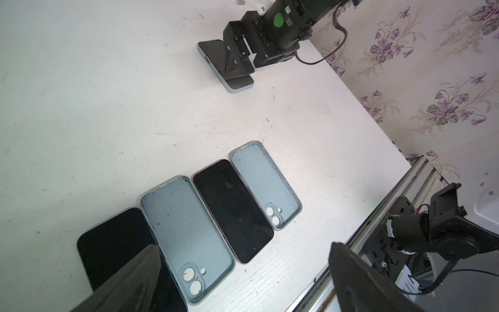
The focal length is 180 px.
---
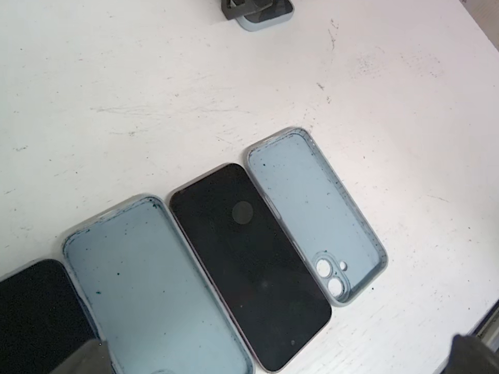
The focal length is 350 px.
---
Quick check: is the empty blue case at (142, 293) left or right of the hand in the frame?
left

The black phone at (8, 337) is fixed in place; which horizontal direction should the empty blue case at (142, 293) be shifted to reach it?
left

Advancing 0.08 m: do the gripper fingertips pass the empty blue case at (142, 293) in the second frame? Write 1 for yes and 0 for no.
0

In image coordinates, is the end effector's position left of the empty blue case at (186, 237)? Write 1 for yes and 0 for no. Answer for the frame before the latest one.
0

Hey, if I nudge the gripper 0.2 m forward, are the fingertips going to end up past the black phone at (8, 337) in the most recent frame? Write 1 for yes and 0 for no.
1

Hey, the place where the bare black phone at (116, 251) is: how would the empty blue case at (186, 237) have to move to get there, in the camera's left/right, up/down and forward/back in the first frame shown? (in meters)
left by 0.073 / down by 0.001 / back by 0.034

